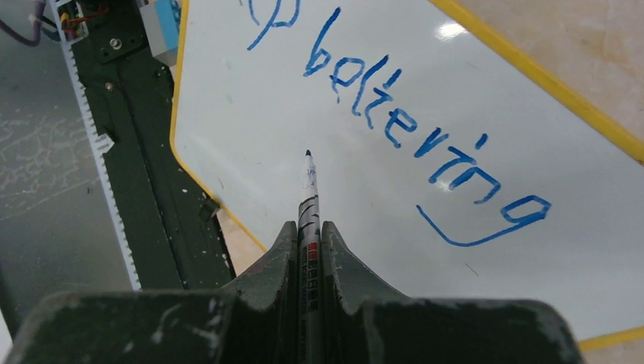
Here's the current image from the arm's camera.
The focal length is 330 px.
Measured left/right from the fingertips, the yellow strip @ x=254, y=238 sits 6.7 cm to the left.
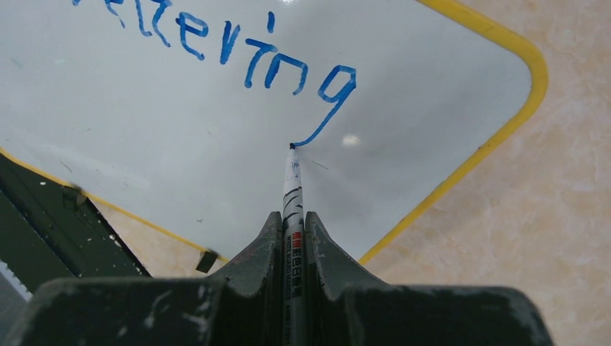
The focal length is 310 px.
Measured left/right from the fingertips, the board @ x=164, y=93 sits 8.4 cm to the left.
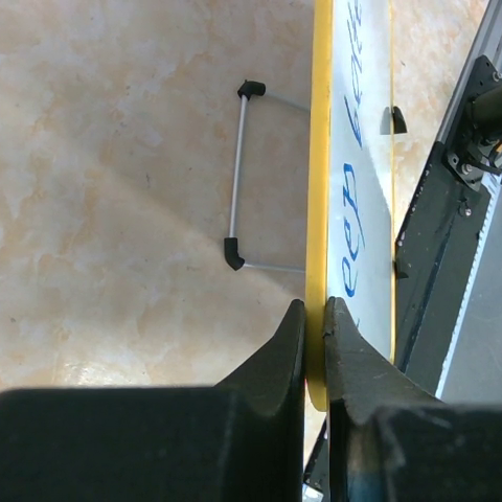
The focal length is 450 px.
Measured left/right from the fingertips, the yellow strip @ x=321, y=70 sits 0.1 cm to the right.
